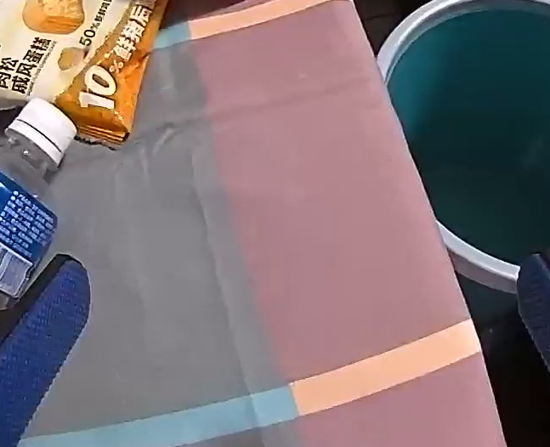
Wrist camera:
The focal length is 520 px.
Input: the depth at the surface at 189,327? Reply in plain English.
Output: I'd estimate 229 millimeters.
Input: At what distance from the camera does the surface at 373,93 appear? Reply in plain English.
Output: About 262 millimeters from the camera.
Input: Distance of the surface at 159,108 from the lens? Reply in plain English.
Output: That's 270 millimeters.
